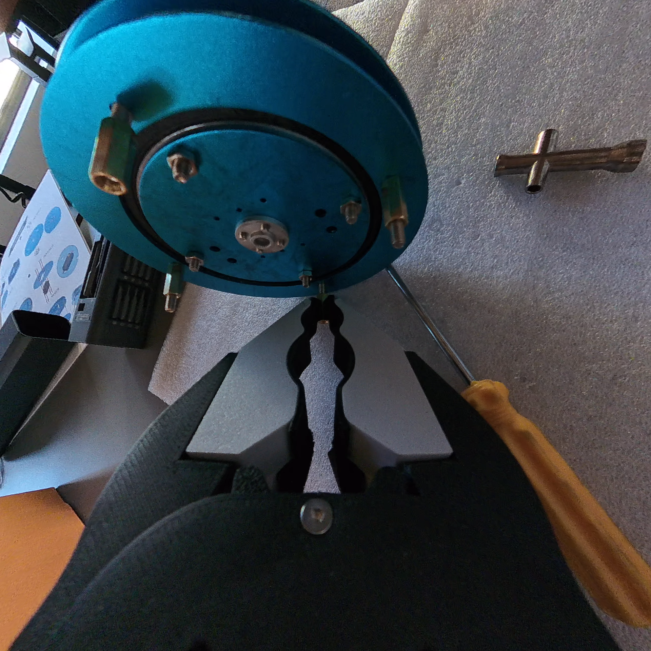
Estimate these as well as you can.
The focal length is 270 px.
Q: distance between the spot at [139, 102] and the spot at [351, 140] in inches? -> 2.0 inches
The spot at [43, 46] and the spot at [364, 202]: which of them is farther from the lens? -> The spot at [43, 46]
What's the distance between the spot at [30, 475] and the spot at [364, 202] in inches? -> 15.7 inches
